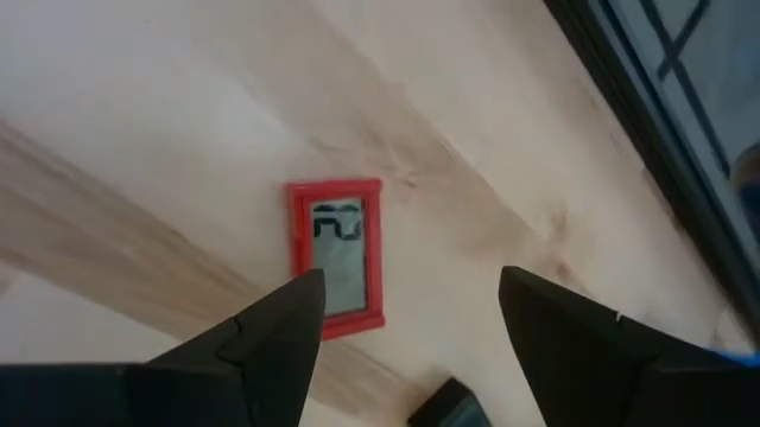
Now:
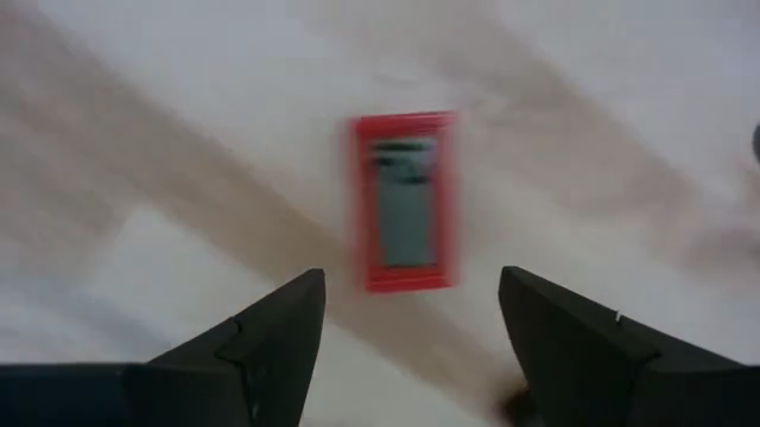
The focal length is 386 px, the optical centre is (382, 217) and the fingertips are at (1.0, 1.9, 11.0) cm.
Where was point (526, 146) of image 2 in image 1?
[426, 205]
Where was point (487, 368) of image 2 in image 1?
[400, 393]
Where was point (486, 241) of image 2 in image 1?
[401, 286]
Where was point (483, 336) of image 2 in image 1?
[398, 366]
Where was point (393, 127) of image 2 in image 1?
[329, 191]
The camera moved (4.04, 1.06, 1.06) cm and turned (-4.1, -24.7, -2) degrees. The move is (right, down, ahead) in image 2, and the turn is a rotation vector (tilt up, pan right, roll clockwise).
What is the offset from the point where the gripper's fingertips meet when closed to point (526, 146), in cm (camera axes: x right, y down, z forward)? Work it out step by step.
In image 1: (426, 205)
Lens distortion: small
With the camera's turn undone = (426, 205) rotated by (4.1, 24.7, 2) degrees = (618, 178)
Parallax in x = 618 − 526 = 92 px
Pixels from centre = 618 − 382 = 236 px
Depth = (focal length × move right − pixels from centre × move ahead) / parallax = (386 × 4.04 − 236 × 1.06) / 92 = (1559.44 − 250.16) / 92 = 1309.28 / 92 = 14.2 cm
Right of the camera = (x − centre x) × depth / focal length = (526 − 382) × 14.2 / 386 = 5.3 cm
Down from the camera = (y − centre y) × depth / focal length = (146 − 217) × 14.2 / 386 = -2.6 cm
From the fingertips = (right, down, depth) − fingertips = (5.3, -2.6, 14.2) − (1.0, 1.9, 11.0) = (4.3, -4.5, 3.2) cm
Would closing now pinch that exact spot? no
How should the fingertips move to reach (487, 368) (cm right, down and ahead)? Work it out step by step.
In image 1: (400, 393)
Lens distortion: small
With the camera's turn undone = (400, 393) rotated by (4.1, 24.7, 2) degrees = (572, 382)
Parallax in x = 572 − 487 = 85 px
Pixels from centre = 572 − 382 = 190 px
Depth = (focal length × move right − pixels from centre × move ahead) / parallax = (386 × 4.04 − 190 × 1.06) / 85 = (1559.44 − 201.4) / 85 = 1358.04 / 85 = 16.0 cm
Right of the camera = (x − centre x) × depth / focal length = (487 − 382) × 16.0 / 386 = 4.4 cm
Down from the camera = (y − centre y) × depth / focal length = (368 − 217) × 16.0 / 386 = 6.3 cm
From the fingertips = (right, down, depth) − fingertips = (4.4, 6.3, 16.0) − (1.0, 1.9, 11.0) = (3.4, 4.4, 5.0) cm
Would closing now pinch that exact spot? no
